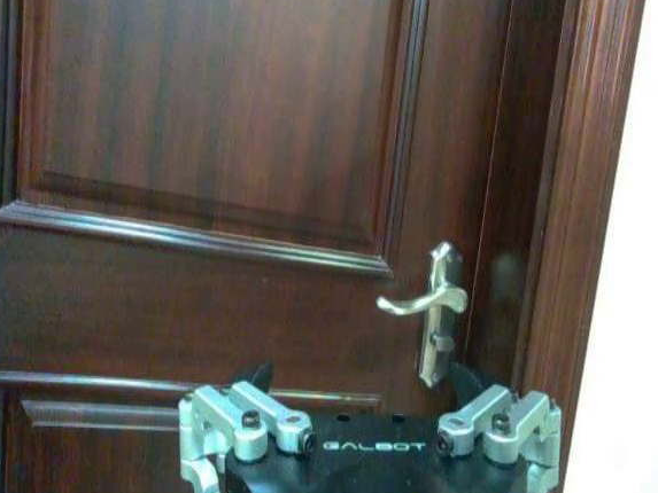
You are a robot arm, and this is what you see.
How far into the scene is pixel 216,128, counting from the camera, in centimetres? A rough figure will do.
About 42 cm
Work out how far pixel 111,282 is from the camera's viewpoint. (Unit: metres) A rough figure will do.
About 0.42 m
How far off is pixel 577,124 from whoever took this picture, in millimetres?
About 376 mm
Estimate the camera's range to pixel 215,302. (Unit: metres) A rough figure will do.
About 0.44 m
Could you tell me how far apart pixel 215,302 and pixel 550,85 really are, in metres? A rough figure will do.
About 0.42 m
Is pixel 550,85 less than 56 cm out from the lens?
Yep
